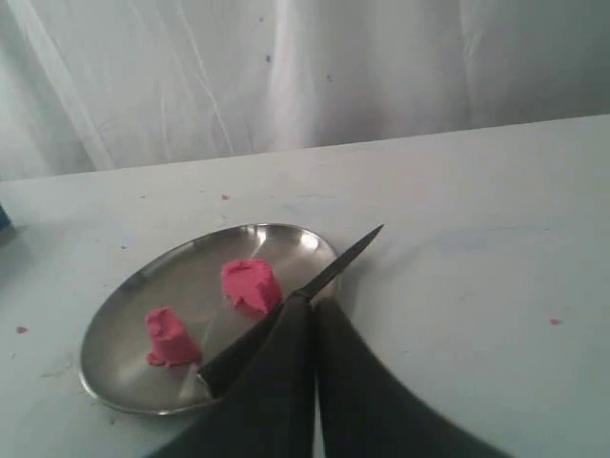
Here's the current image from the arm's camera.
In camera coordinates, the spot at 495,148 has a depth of 667 mm.
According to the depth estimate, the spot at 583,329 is 361 mm from the camera.
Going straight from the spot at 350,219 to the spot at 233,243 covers 148 mm.
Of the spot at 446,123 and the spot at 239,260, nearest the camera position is the spot at 239,260.
